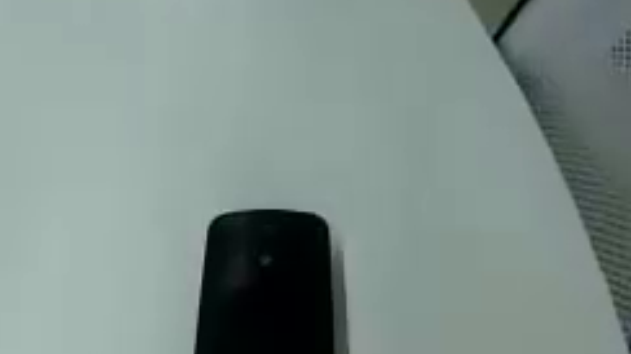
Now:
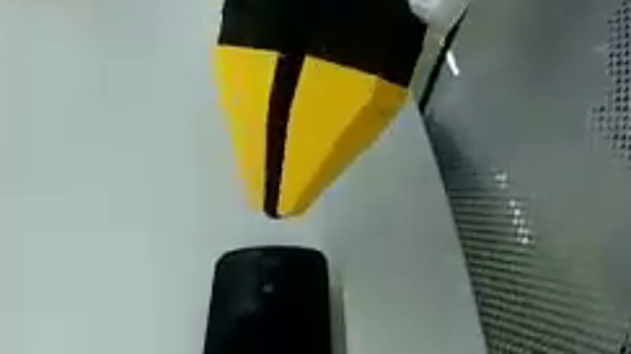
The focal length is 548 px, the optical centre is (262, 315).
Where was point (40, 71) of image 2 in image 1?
[77, 1]
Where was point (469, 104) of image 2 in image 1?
[547, 39]
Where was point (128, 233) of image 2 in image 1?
[240, 175]
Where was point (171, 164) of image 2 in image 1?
[264, 97]
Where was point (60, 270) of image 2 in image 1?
[175, 219]
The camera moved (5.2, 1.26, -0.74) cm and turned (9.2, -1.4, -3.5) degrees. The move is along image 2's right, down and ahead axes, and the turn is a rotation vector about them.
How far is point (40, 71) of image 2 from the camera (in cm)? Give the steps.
In image 1: (77, 1)
Lens distortion: too large to triangulate
Estimated depth: about 30.9 cm
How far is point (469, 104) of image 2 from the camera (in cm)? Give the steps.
In image 1: (547, 39)
Lens distortion: too large to triangulate
Estimated depth: about 24.2 cm
